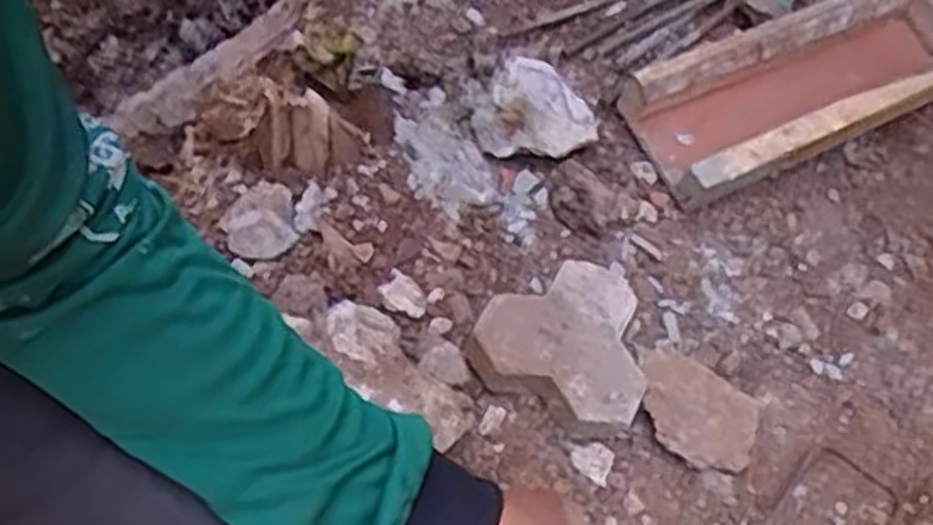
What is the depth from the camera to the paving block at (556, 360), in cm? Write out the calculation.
Edges: (467, 355), (632, 356)
Physical span parallel to the image plane ≈ 18.9 cm
Span in the image = √((632 − 467)² + (356 − 355)²) = 165 px
Focal length ≈ 960 px
Depth = focal length × physical span ÷ span in the image = 960 × 18.9 ÷ 165 = 110.0 cm
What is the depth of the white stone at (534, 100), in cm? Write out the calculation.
Edges: (470, 122), (599, 122)
Physical span parallel to the image plane ≈ 16.8 cm
Span in the image = 599 − 470 = 129 px
Depth = focal length × physical span ÷ span in the image = 960 × 16.8 ÷ 129 = 125.0 cm
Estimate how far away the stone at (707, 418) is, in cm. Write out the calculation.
Edges: (639, 364), (755, 438)
Physical span parallel to the image plane ≈ 15.5 cm
Span in the image = √((755 − 639)² + (438 − 364)²) = 138 px
Depth = focal length × physical span ÷ span in the image = 960 × 15.5 ÷ 138 = 107.8 cm
